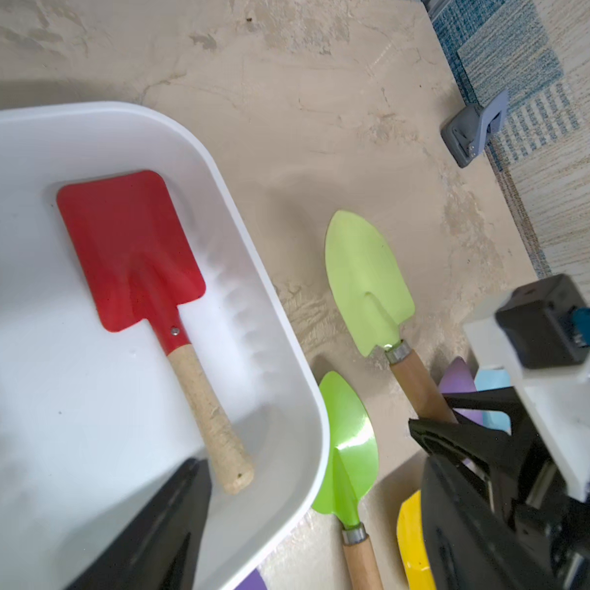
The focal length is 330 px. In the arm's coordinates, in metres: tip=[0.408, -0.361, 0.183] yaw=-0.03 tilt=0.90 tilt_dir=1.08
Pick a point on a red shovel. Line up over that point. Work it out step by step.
Red shovel: at (132, 245)
Where the gripper would land: (215, 433)
Error right in the image ≈ -0.060 m
Error up in the image ≈ 0.109 m
Image right, in the arm's axes = (cos(yaw), sin(yaw)) = (cos(-0.03), sin(-0.03)) = (1.000, -0.030)
Image up, in the arm's axes = (-sin(yaw), cos(yaw)) = (0.030, 1.000)
Move = error right × image right + error up × image up = -0.060 × (1.000, -0.030) + 0.109 × (0.030, 1.000) = (-0.057, 0.111) m
Target = tip + move = (0.408, -0.361) + (-0.057, 0.111) = (0.351, -0.250) m
Length of the move = √((-0.057)² + 0.111²) = 0.125 m
Lined up already (within 0.02 m)? 0.125 ≥ 0.02, so no
